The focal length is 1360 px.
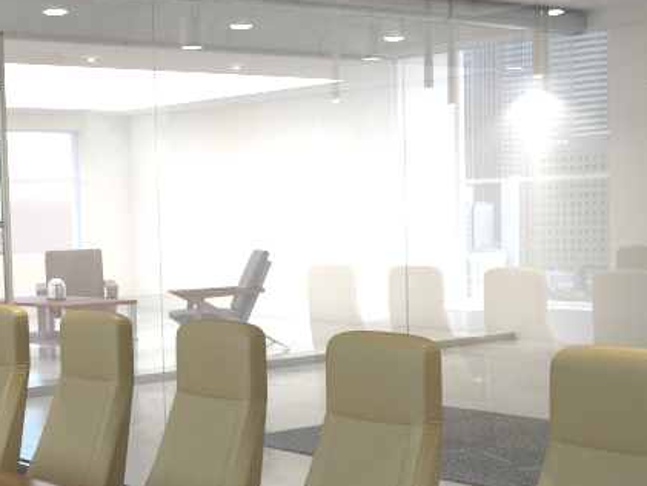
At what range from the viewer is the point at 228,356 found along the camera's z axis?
4.58 meters

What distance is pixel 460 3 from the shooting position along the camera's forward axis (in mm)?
6153

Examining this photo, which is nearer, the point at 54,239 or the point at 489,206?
the point at 489,206

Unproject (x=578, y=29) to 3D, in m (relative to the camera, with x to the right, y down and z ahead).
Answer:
(1.03, -0.86, 5.69)

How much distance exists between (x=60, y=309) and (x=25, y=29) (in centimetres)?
187

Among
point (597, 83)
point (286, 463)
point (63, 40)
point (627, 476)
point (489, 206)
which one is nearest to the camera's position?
point (627, 476)

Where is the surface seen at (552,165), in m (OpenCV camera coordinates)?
(0.95, -0.32, 5.80)

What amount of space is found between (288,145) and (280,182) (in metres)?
0.20

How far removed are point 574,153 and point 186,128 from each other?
268 cm

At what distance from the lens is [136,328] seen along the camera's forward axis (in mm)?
8140

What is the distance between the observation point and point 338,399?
4179 mm

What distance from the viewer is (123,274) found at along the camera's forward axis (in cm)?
821

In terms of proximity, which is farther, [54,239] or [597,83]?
[54,239]

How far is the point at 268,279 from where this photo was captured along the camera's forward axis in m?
7.20

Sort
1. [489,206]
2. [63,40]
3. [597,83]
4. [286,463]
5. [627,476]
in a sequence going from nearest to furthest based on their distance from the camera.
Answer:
[627,476], [597,83], [489,206], [286,463], [63,40]

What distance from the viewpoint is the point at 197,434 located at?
467cm

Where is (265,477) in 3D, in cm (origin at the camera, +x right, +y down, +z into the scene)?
(-31, 126, 727)

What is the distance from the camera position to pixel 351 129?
669cm

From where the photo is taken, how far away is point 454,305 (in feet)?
20.4

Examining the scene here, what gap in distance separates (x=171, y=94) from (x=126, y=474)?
2346mm

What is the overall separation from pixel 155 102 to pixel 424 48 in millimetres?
2131

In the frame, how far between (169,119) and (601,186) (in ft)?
9.84
